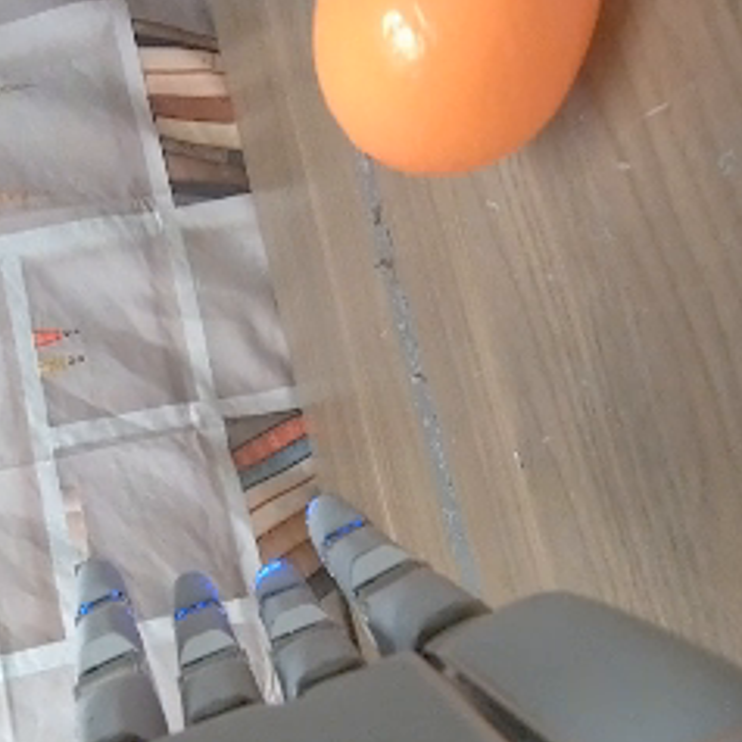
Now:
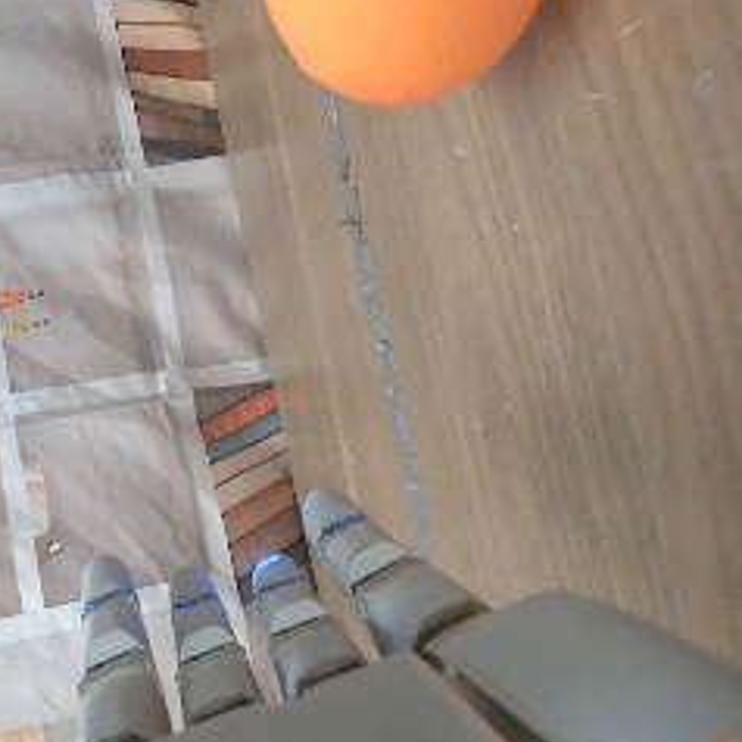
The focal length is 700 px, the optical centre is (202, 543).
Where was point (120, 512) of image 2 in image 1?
[156, 539]
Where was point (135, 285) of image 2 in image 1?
[166, 320]
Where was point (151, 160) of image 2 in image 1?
[179, 201]
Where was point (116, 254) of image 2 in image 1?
[148, 291]
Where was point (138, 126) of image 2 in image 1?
[167, 169]
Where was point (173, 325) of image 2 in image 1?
[203, 358]
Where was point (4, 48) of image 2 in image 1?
[37, 99]
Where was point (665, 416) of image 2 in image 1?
[700, 453]
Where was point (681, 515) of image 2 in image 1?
[718, 544]
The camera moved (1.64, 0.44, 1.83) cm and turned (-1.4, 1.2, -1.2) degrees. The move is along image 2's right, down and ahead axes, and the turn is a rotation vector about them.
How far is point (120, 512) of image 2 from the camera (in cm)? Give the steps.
In image 1: (156, 539)
Lens distortion: small
With the camera's turn undone = (156, 539) rotated by (1.4, -1.2, 1.2) degrees = (142, 521)
Shift in x = 142 − 120 = 22 px
Pixels from centre = 142 − 202 = -60 px
Depth = (focal length × move right − pixels from centre × move ahead) ÷ shift = (700 × 1.64 − (-60) × 1.83) ÷ 22 = (1148 − (-109.8)) ÷ 22 = 1257.8 ÷ 22 = 57.2 cm
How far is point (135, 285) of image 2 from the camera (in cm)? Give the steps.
In image 1: (166, 320)
Lens distortion: small, but non-square pixels can throw off triangulation
Estimated depth ≈ 60.7 cm
